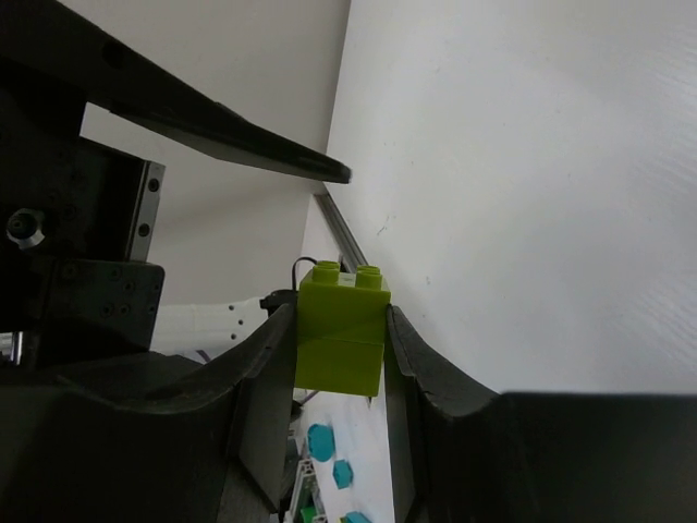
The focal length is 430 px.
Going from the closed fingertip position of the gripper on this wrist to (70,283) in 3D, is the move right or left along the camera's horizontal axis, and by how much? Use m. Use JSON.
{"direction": "left", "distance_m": 0.098}

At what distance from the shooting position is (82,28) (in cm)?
11.9

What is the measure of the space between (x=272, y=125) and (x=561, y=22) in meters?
0.521

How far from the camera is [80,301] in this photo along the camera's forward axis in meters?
0.157

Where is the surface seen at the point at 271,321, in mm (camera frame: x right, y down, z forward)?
(-26, 19, 127)

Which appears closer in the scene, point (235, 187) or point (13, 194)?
point (13, 194)

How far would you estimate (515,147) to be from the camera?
325 mm

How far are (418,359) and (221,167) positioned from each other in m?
0.704

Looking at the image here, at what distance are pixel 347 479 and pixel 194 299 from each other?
0.898 metres

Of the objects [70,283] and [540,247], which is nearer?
[70,283]

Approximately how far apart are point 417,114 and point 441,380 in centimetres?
41.9

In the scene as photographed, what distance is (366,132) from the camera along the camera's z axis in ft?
1.939

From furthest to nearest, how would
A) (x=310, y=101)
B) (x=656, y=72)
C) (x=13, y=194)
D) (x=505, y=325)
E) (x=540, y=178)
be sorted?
(x=310, y=101) > (x=505, y=325) > (x=540, y=178) > (x=656, y=72) > (x=13, y=194)

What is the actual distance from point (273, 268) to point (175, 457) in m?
0.892

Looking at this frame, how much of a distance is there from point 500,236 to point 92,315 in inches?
11.26

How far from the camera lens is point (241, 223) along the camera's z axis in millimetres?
815

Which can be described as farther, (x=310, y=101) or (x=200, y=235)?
(x=200, y=235)

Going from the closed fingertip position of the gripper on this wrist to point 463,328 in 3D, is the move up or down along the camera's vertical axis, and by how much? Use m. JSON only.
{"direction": "down", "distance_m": 0.046}

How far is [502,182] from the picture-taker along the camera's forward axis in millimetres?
341

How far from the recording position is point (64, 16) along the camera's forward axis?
117 millimetres

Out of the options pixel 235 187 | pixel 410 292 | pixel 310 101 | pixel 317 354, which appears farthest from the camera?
pixel 235 187

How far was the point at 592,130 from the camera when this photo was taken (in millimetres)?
262

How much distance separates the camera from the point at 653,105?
8.94 inches

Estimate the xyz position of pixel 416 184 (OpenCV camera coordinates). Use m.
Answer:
(0.064, -0.080, 0.468)

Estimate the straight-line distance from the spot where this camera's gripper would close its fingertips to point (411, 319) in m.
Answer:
0.354

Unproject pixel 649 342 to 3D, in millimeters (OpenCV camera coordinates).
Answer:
(162, 47, 234)

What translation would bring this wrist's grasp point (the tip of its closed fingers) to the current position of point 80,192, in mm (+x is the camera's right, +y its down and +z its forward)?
(-98, -44, 9)
